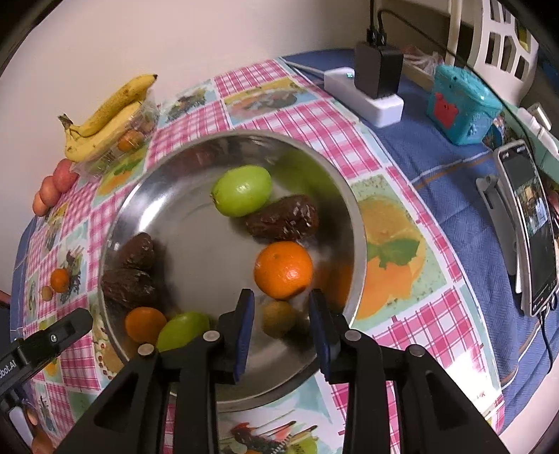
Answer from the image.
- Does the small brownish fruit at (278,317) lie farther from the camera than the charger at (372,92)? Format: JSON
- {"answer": false}
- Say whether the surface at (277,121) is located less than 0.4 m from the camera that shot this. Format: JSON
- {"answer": true}
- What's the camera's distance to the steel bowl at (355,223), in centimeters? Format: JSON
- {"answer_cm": 13}
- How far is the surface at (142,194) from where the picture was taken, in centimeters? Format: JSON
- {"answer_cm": 19}
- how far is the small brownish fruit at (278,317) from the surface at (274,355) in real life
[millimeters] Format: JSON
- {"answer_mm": 31}
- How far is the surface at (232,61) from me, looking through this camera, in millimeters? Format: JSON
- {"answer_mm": 343}
